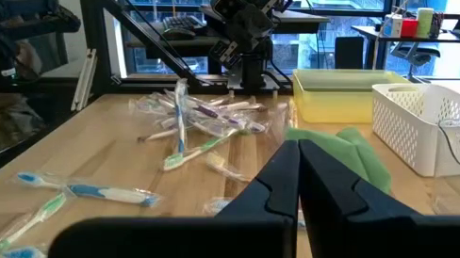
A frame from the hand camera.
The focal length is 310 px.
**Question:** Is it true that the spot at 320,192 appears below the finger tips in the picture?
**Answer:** yes

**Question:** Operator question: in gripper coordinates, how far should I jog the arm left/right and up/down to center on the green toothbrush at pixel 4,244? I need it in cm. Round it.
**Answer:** 27 cm left, then 18 cm down

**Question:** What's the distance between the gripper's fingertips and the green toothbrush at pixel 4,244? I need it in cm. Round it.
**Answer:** 35 cm

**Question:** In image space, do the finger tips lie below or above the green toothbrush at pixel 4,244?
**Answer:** above

